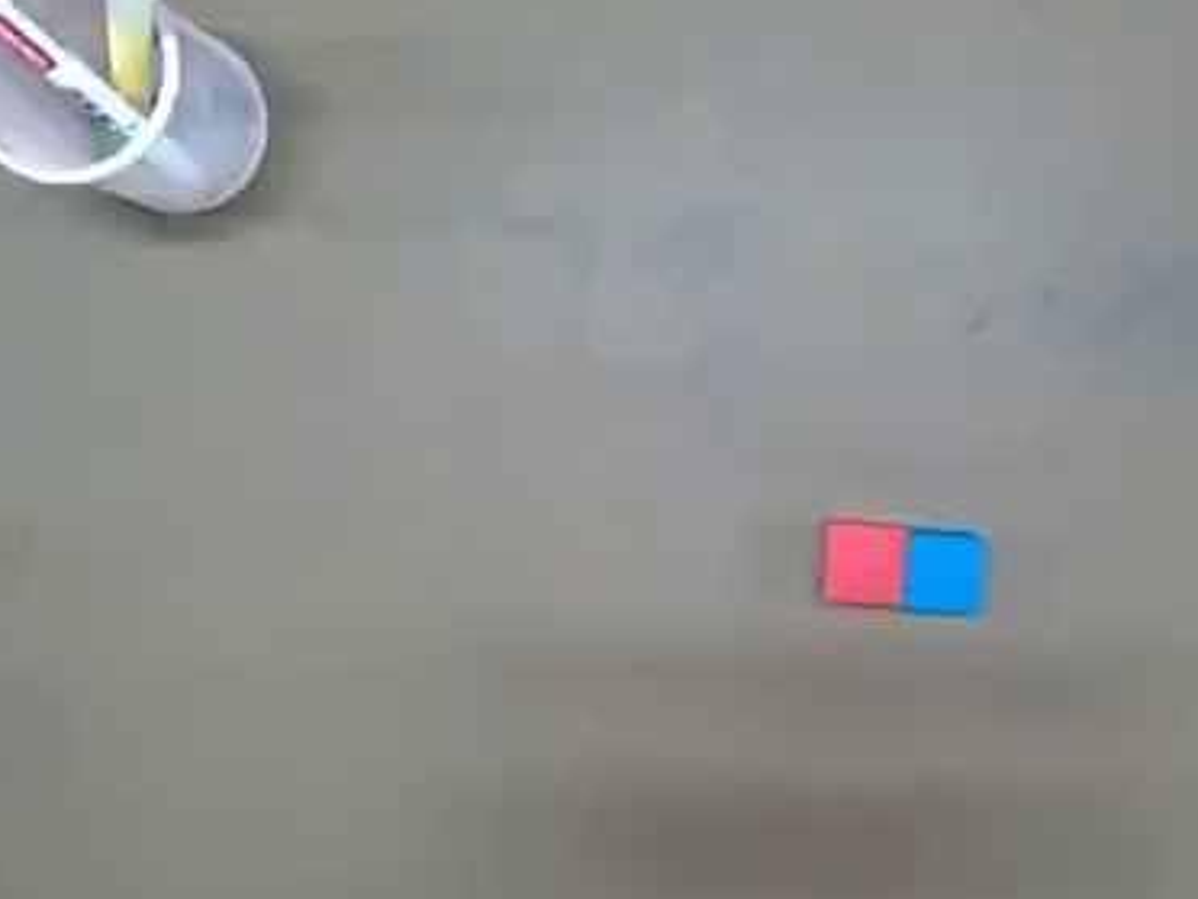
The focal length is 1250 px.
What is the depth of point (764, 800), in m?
0.60
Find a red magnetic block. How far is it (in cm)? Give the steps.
Position in the image: (864, 552)
Endpoints: (824, 561), (904, 567)
Size in the image = sqrt((904 - 824)**2 + (567 - 561)**2) = 80 px
Real size ~ 3.5 cm
Distance from the camera = focal length * real size / size in the image = 1250 * 3.5 / 80 = 54.7 cm
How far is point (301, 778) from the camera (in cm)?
59.7
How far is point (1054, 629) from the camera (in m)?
0.59
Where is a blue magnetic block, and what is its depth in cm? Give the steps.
Position in the image: (948, 559)
Endpoints: (906, 571), (987, 571)
Size in the image = 987 - 906 = 81 px
Real size ~ 3.6 cm
Distance from the camera = focal length * real size / size in the image = 1250 * 3.6 / 81 = 55.6 cm
